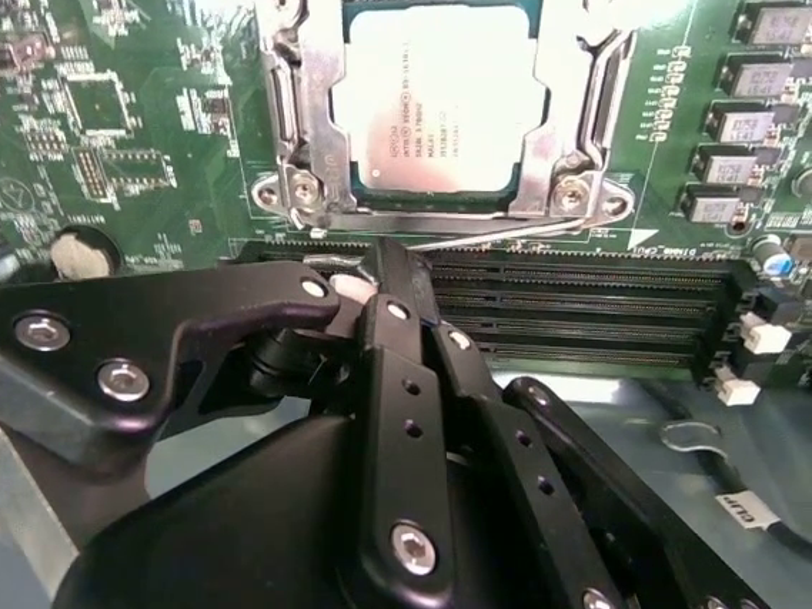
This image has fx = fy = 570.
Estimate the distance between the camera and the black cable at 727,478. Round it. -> about 0.16 metres
